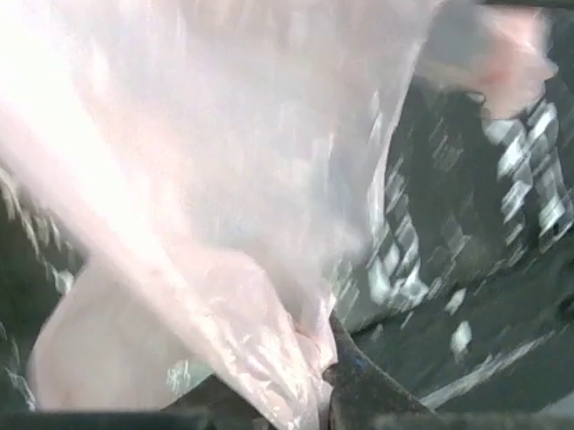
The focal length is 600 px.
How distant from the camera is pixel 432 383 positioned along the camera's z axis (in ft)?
1.410

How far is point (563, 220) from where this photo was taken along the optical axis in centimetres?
49.4

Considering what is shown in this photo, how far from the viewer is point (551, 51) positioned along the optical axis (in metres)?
0.500

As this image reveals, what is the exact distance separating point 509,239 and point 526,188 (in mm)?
46

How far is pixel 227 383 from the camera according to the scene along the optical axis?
0.300 ft

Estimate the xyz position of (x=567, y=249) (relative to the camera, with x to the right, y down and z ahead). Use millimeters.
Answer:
(239, 29, 495)

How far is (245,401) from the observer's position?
84mm

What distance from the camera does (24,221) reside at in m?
0.329

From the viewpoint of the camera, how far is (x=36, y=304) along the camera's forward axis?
0.328 metres

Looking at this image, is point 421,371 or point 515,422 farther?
point 421,371

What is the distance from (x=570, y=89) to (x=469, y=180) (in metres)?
0.142

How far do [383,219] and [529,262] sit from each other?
5.67 inches

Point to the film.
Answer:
(197, 152)

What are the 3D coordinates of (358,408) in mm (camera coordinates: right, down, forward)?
(10, 27, 81)

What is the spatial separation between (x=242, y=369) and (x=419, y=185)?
1.176 ft

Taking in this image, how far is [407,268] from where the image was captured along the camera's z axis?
0.427 m
